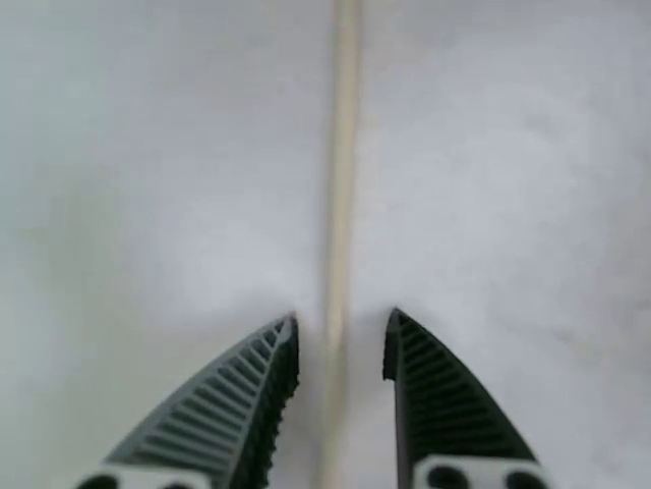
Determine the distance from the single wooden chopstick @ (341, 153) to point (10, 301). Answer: 11.0 centimetres.
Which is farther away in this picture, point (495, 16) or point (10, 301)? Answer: Point (10, 301).
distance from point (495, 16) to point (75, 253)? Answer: 12.3 centimetres.
